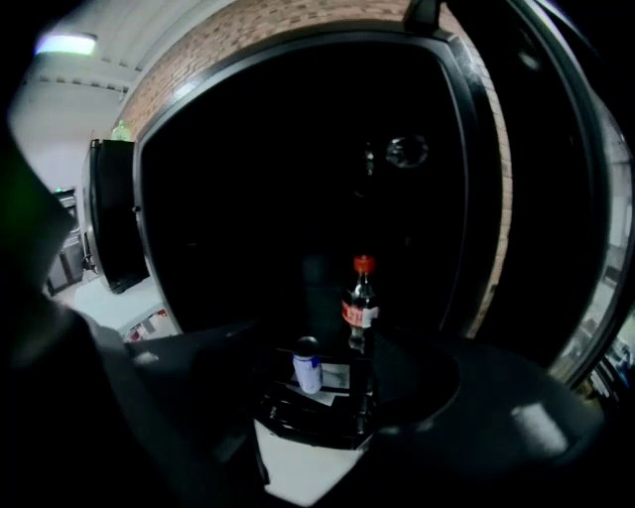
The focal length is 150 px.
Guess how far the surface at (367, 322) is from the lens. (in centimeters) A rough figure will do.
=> 19cm
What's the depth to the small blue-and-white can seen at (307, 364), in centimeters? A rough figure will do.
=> 22cm
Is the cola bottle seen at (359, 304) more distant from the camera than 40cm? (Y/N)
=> N
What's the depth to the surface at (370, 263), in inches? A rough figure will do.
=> 7in
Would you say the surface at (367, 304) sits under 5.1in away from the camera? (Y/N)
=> N
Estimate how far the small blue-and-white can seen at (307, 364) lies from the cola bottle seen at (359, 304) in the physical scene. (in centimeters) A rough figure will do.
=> 15cm
